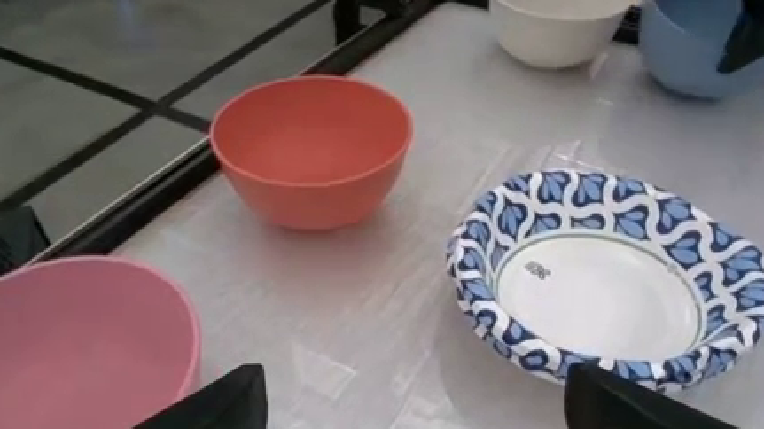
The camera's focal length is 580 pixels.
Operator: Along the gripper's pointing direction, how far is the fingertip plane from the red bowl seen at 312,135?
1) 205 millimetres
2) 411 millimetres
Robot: 2
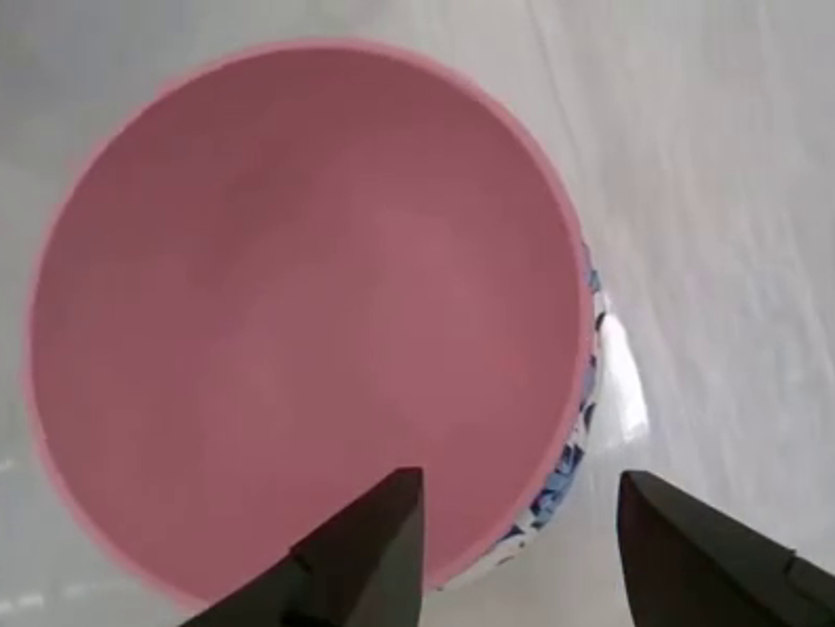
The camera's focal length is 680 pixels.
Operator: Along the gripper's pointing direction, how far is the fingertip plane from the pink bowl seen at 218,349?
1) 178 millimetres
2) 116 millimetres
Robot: 2
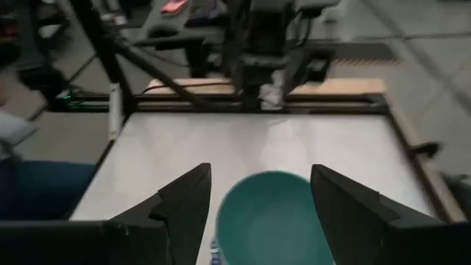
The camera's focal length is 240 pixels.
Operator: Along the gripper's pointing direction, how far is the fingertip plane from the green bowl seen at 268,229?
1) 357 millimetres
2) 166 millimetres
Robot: 2
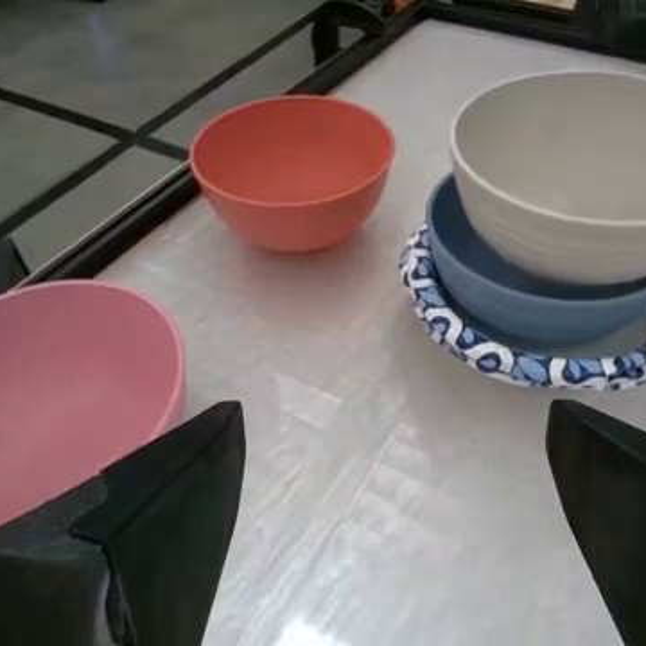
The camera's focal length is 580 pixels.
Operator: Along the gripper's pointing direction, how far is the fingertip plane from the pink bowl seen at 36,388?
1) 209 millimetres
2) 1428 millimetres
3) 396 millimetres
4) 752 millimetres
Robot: 1
